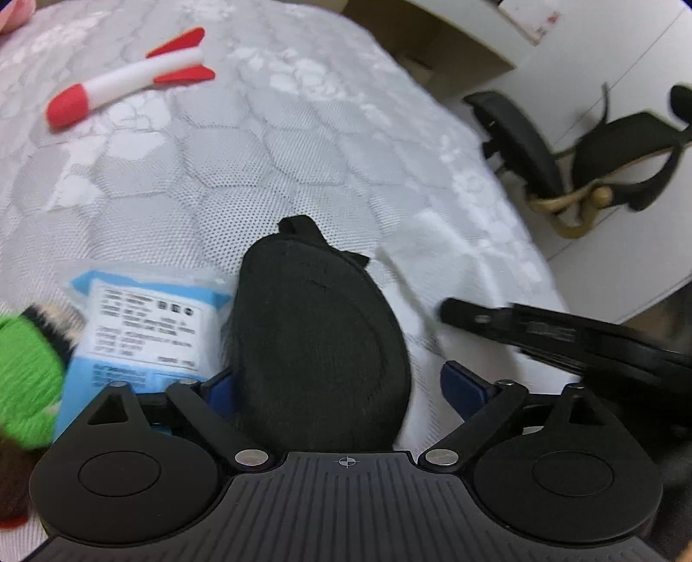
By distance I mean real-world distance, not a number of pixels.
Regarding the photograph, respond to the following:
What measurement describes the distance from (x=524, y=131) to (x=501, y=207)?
598 mm

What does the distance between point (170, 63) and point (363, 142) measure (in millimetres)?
207

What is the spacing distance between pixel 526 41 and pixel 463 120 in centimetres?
50.8

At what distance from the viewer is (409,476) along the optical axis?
2.24 inches

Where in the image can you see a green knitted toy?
(26,381)

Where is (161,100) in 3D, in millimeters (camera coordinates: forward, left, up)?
(213, 161, 163)

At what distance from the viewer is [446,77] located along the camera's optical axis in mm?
1300

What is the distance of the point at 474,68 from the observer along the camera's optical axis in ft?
3.84

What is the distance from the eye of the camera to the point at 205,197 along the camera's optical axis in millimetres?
195

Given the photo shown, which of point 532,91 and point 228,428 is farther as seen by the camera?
point 532,91

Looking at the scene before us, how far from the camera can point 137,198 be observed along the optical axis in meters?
0.17

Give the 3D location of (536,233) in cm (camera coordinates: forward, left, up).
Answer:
(115.0, -77.7, 22.0)

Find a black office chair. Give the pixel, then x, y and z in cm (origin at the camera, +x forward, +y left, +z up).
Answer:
(606,151), at (69.2, -80.1, 41.7)

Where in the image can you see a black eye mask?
(320, 333)

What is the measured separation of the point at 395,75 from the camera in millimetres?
452

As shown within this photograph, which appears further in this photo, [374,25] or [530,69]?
[374,25]

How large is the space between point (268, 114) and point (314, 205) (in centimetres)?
11.5

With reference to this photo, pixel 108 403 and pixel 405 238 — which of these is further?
pixel 405 238

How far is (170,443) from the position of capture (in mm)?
60

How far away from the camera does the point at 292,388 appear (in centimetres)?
11.3
